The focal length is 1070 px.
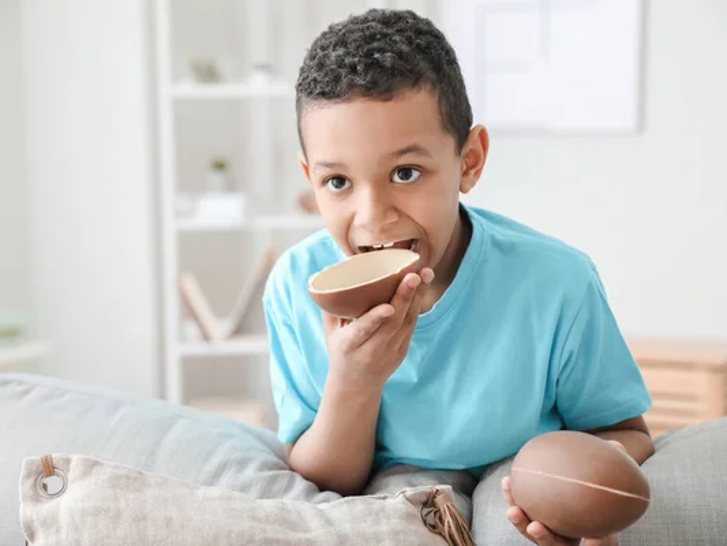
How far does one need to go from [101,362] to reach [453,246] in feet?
9.82

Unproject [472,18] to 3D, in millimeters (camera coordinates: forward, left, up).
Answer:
(4262, -434, 1011)

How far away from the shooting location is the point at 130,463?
1.33 metres

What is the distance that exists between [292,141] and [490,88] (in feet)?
2.88

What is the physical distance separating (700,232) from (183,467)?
9.97 ft

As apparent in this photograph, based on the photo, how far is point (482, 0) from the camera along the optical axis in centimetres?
424

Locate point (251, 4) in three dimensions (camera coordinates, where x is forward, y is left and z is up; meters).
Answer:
(4.52, 0.47, 1.13)

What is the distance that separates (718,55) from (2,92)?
2.73 metres

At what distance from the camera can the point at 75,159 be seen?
4.27 metres

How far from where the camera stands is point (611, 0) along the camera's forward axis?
13.2ft

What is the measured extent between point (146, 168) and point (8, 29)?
78 cm

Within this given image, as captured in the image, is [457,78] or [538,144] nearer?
[457,78]

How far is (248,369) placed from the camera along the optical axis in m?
4.71

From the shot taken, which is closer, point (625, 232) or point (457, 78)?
point (457, 78)

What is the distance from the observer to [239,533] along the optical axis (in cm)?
114

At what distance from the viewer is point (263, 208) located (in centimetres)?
459

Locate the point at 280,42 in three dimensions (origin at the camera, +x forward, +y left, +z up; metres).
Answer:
(4.52, 0.35, 0.97)

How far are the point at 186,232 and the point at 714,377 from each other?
2242 millimetres

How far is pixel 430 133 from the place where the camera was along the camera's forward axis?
134cm

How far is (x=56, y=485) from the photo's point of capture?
3.87 feet

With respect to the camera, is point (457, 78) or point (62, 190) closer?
point (457, 78)
